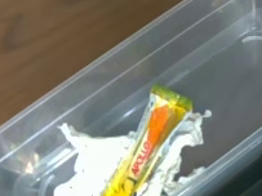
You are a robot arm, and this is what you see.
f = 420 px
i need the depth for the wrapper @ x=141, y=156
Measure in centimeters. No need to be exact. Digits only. 39
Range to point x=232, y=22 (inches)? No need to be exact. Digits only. 16
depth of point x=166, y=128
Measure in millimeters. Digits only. 396
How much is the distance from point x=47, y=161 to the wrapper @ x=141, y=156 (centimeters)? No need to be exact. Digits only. 10
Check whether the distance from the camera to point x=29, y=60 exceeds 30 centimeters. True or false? True.
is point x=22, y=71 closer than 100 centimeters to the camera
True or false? True.
